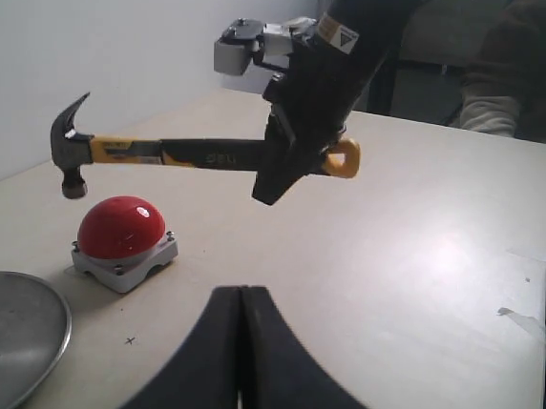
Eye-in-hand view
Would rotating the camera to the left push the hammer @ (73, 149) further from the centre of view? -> no
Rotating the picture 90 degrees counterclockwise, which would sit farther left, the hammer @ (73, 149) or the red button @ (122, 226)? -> the hammer
